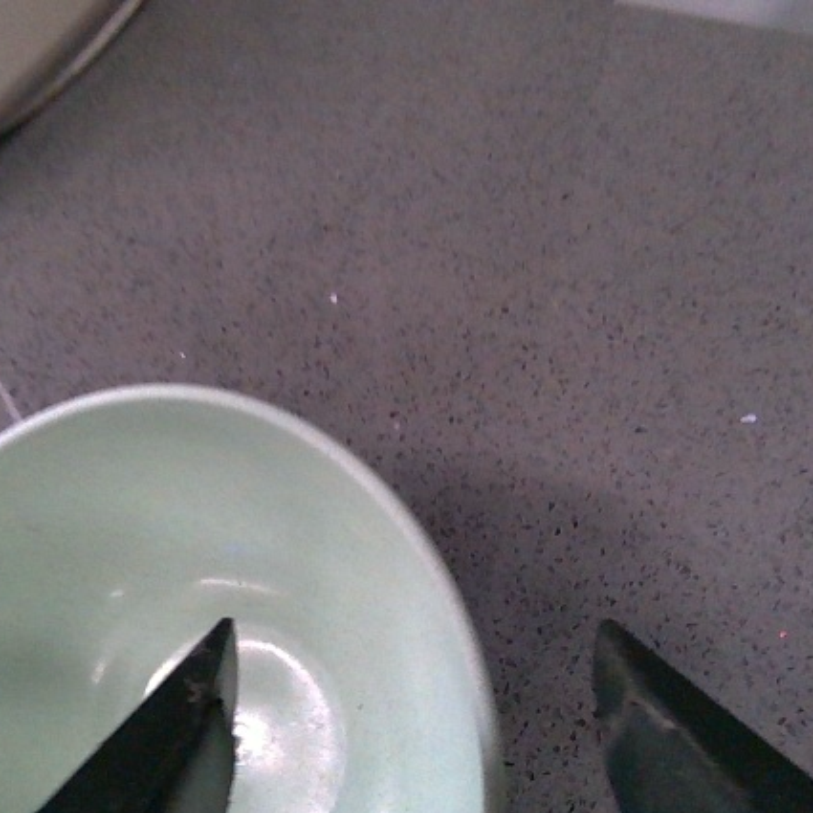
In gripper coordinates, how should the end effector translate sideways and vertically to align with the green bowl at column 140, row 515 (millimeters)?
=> Left 52 millimeters, down 24 millimeters.
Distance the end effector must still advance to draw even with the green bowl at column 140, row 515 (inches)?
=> Roughly 2.5 inches.
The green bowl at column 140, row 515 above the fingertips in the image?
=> Yes.
